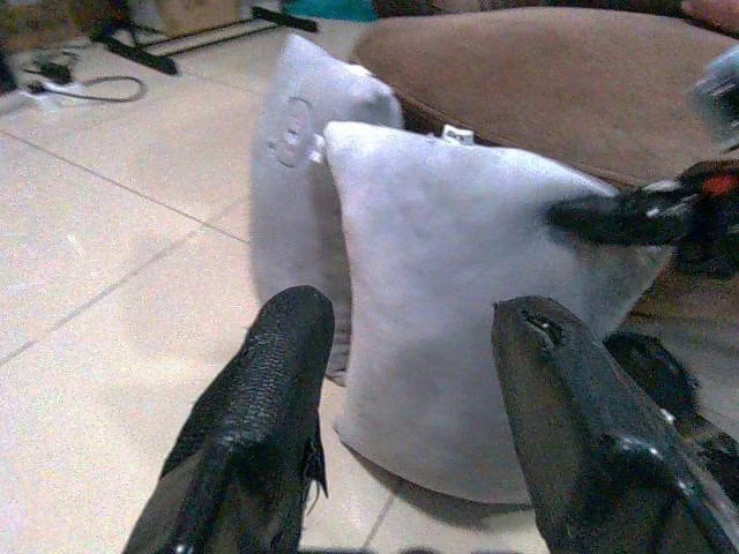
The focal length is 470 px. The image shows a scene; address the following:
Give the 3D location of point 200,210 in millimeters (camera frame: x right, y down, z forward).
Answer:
(-360, -137, 958)

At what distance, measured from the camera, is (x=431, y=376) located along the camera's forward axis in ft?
1.413

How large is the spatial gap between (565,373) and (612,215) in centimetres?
27.2

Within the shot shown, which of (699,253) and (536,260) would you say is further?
(536,260)

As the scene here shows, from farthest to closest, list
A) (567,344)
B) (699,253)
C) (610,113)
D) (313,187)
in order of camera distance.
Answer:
1. (313,187)
2. (610,113)
3. (699,253)
4. (567,344)

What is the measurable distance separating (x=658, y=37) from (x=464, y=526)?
0.590 meters

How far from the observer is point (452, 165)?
1.182ft

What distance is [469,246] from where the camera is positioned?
366 millimetres

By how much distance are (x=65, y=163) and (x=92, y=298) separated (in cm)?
48.7

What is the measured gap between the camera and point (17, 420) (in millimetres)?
608

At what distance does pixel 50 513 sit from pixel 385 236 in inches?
19.64

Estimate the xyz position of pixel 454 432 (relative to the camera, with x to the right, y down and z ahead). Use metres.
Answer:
(0.075, 0.149, 0.455)

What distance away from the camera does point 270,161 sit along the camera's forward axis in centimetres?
54.9

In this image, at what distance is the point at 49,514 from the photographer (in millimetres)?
528

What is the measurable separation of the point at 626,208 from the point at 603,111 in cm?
17.8

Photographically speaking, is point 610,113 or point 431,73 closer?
point 610,113

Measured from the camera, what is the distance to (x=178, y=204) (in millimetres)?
968

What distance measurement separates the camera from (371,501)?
55.7 centimetres

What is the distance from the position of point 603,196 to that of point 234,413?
0.317 m

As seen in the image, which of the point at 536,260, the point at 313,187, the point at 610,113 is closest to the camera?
the point at 536,260

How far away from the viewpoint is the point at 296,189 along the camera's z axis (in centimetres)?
52.3

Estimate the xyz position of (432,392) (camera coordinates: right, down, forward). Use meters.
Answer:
(0.052, 0.108, 0.441)

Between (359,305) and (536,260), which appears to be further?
(359,305)
